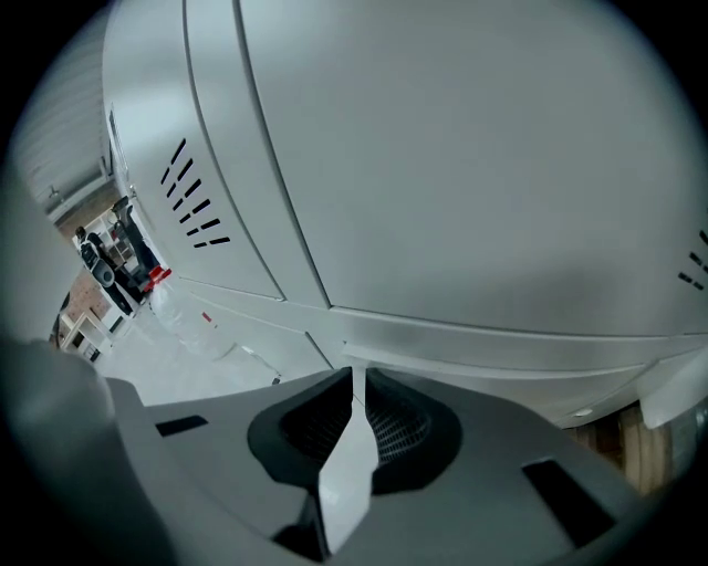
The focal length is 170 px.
The Euclidean distance from the locker door seen at (x=465, y=166) to pixel (x=276, y=209) measures 3 in.
Of the locker door seen at (x=465, y=166) and pixel (x=263, y=198), the lower depth value goes to the locker door seen at (x=465, y=166).
The z-distance from the camera to pixel (x=258, y=323) is 6 in.
In the depth comparison of pixel (x=276, y=209) and pixel (x=309, y=310), the closer one is pixel (x=276, y=209).
The distance between the lens and pixel (x=318, y=353) is 6 in.
Looking through the camera, pixel (x=386, y=364) is about 4 in away.
Pixel (x=360, y=197) lies at roughly 2 in from the camera.
